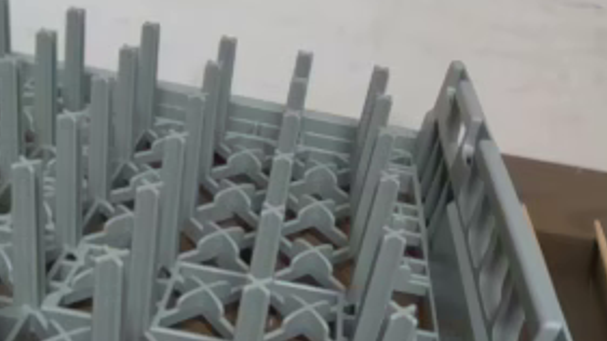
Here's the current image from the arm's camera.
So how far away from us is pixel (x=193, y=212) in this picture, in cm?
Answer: 42.4 cm
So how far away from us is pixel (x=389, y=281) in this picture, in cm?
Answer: 31.6 cm
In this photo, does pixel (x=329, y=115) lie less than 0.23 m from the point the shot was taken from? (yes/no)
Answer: no
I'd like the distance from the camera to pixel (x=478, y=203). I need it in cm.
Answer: 37.0 cm
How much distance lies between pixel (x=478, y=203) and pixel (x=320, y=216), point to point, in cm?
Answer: 11.3 cm
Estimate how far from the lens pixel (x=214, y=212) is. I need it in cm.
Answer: 43.9 cm
